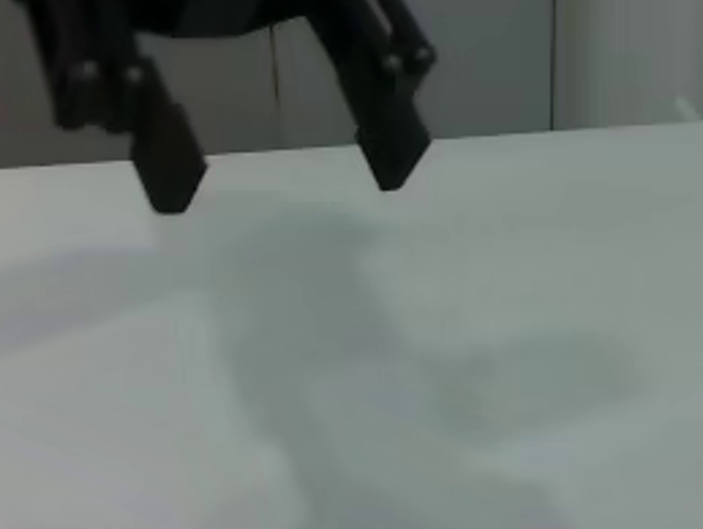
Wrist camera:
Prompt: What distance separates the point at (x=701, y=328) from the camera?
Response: 25.0 inches

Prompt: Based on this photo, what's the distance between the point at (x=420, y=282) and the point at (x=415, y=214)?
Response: 2.5 inches

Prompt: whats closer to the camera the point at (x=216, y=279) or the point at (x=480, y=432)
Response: the point at (x=480, y=432)

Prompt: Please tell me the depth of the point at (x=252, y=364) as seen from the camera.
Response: 24.1 inches

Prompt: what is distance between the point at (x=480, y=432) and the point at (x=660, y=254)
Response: 6.4 inches

